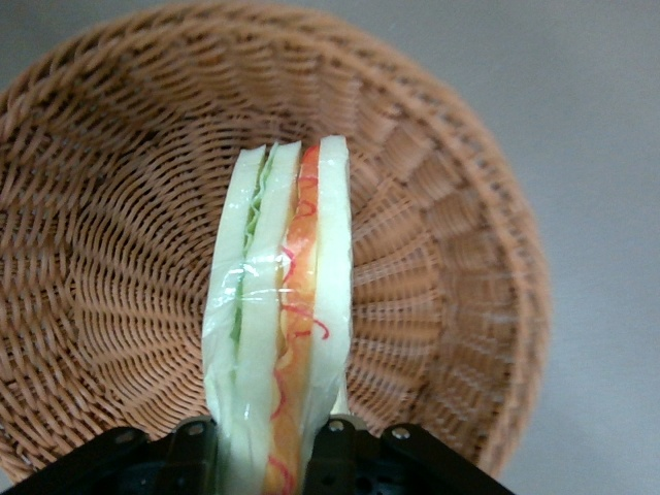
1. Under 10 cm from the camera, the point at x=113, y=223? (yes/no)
no
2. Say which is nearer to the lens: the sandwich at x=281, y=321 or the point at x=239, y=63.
the sandwich at x=281, y=321
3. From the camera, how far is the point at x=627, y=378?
24.2 cm
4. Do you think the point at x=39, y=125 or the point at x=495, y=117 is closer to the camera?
the point at x=39, y=125
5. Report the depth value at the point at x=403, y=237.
21.7 cm
